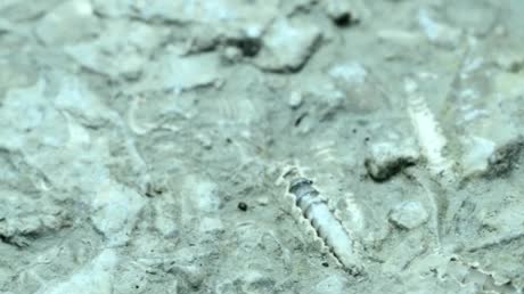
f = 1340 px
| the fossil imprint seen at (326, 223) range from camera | 26.9 centimeters. |
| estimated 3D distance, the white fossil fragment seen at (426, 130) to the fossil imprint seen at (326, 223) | 3.4 centimeters. |
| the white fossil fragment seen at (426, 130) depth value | 28.6 centimeters. |
